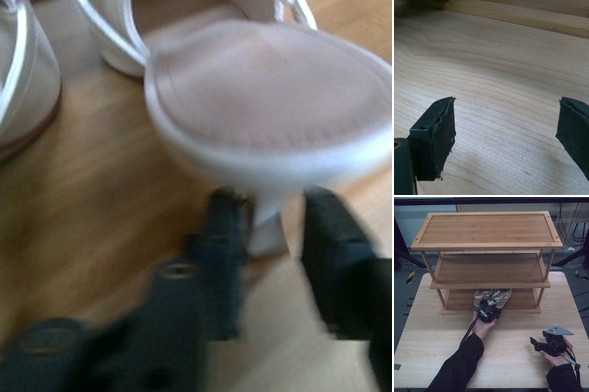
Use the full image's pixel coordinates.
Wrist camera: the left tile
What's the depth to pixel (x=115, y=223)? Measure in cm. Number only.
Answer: 13.6
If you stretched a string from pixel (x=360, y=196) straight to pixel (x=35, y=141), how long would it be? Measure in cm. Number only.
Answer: 13.9
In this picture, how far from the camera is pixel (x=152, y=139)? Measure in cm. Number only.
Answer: 15.6
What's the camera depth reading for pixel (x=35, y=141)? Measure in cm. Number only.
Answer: 16.1
